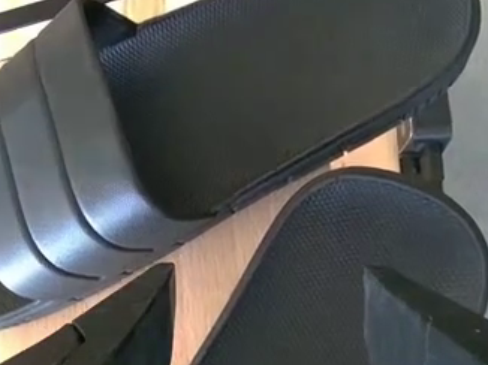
the black slide at (141, 124) L/R of the jaws:
left
remaining fingertip advance to the black slide at (141, 124):
15 cm
